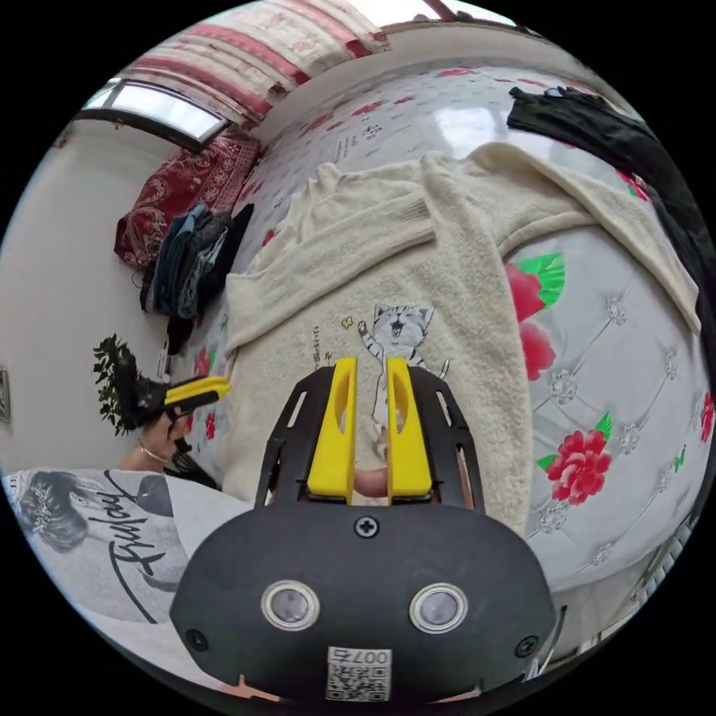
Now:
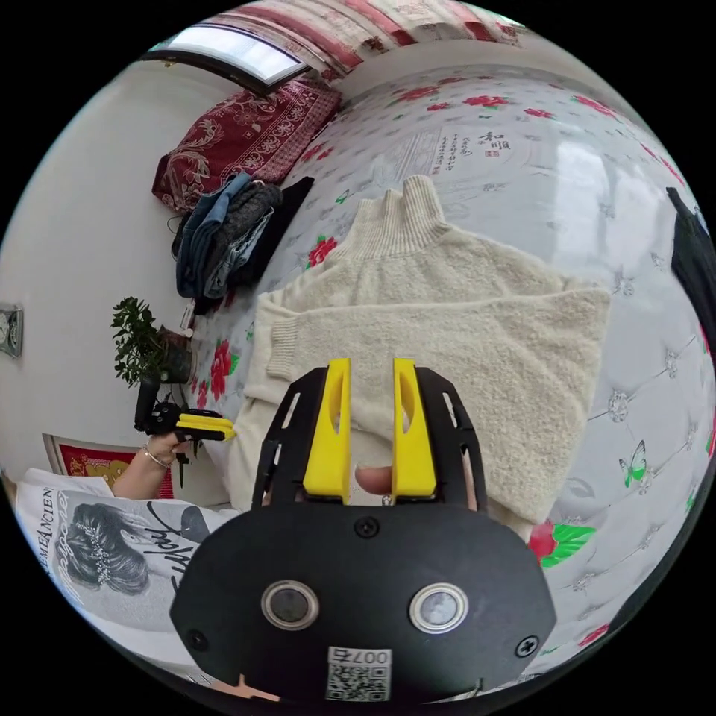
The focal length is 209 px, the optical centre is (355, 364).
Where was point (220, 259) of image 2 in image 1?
[191, 268]
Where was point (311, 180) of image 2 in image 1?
[252, 206]
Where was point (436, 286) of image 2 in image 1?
[348, 202]
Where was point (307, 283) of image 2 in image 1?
[264, 252]
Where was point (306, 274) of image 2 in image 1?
[262, 250]
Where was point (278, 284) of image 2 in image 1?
[242, 270]
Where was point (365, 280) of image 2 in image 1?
[304, 224]
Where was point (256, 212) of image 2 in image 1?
[215, 229]
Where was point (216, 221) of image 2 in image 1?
[188, 231]
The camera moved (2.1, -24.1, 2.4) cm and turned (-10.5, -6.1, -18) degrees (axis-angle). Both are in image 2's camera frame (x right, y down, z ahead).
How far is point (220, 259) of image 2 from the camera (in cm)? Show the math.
Match in image 1: (191, 268)
Lens distortion: too large to triangulate
Depth by eye ≈ 42.0 cm
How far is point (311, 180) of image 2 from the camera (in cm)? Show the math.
Match in image 1: (252, 206)
Lens distortion: too large to triangulate
Depth by eye ≈ 50.2 cm
